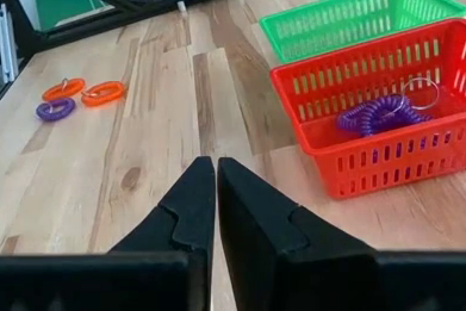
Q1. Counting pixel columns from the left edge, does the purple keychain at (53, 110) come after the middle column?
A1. no

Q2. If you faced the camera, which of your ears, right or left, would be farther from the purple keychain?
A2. left

